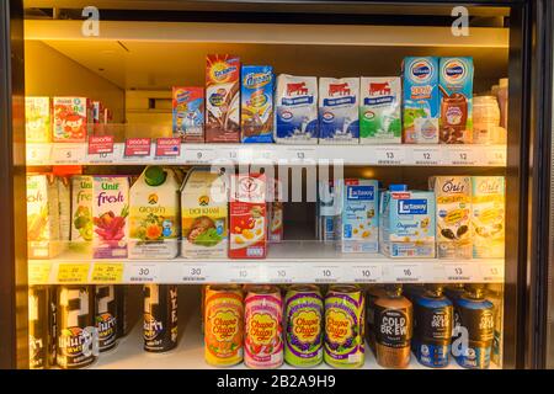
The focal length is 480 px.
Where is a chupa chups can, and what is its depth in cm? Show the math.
Position in the image: (223, 325)
Opposite edges: (223, 366), (224, 285)
Size in pixels = sqrt((224 - 223)^2 + (366 - 285)^2) = 81 px
True size ≈ 12.7 cm
Distance from the camera = focal length * true size / size in pixels = 480 * 12.7 / 81 = 75.3 cm
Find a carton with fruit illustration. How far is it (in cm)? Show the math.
Position in the image: (204, 214)
Opposite edges: (203, 257), (204, 169)
Size in pixels = sqrt((204 - 203)^2 + (257 - 169)^2) = 88 px
True size ≈ 13.9 cm
Distance from the camera = focal length * true size / size in pixels = 480 * 13.9 / 88 = 75.8 cm
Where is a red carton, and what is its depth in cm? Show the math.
Position in the image: (248, 217)
Opposite edges: (248, 257), (250, 174)
Size in pixels = sqrt((250 - 248)^2 + (257 - 174)^2) = 83 px
True size ≈ 13.0 cm
Distance from the camera = focal length * true size / size in pixels = 480 * 13.0 / 83 = 75.2 cm
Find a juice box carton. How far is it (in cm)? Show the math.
Position in the image: (154, 214)
Opposite edges: (152, 257), (158, 166)
Size in pixels = sqrt((158 - 152)^2 + (257 - 166)^2) = 91 px
True size ≈ 14.1 cm
Distance from the camera = focal length * true size / size in pixels = 480 * 14.1 / 91 = 74.4 cm
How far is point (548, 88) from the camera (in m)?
0.609
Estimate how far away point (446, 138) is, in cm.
74.1
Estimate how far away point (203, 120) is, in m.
0.741
